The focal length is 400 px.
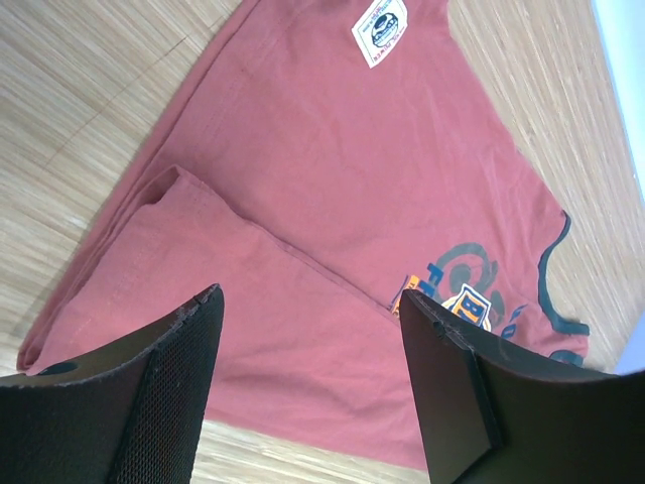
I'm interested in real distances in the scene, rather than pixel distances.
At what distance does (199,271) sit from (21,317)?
0.309ft

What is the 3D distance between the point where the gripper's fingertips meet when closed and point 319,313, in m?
0.17

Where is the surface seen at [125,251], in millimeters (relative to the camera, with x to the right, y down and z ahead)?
(-113, 4, 225)

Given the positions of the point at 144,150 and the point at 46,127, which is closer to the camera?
the point at 46,127

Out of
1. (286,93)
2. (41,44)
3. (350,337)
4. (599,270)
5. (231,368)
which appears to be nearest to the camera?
(41,44)

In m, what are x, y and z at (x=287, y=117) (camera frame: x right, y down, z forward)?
(-0.024, -0.084, 0.263)

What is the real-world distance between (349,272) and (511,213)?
0.23 m

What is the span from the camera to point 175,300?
248mm

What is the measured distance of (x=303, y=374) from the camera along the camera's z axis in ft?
1.04

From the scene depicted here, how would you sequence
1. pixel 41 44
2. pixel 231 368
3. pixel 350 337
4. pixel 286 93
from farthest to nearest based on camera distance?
pixel 350 337 > pixel 231 368 > pixel 286 93 > pixel 41 44

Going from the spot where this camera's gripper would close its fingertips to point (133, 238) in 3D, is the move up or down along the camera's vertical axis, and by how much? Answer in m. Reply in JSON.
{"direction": "up", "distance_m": 0.022}

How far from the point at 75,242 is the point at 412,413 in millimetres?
353

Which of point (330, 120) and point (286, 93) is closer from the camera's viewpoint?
point (286, 93)

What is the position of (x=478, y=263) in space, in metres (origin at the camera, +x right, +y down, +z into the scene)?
(0.166, 0.021, 0.423)

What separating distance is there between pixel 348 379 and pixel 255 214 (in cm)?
17.7

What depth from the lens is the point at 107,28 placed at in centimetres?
19.6

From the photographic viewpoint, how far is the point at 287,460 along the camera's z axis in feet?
1.10

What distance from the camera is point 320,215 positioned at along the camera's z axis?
0.968ft

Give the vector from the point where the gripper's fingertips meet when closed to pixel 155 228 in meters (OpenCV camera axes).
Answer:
(-0.095, -0.028, 0.082)

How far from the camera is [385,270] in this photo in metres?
0.35

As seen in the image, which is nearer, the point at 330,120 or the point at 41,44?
the point at 41,44

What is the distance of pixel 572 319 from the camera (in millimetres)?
602

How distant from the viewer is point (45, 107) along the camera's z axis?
19.0 cm

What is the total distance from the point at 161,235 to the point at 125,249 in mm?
21

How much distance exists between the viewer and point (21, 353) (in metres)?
0.21

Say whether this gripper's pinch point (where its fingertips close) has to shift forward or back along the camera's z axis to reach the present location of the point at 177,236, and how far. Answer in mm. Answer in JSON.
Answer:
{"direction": "forward", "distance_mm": 90}

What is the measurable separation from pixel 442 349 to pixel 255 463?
0.28 metres
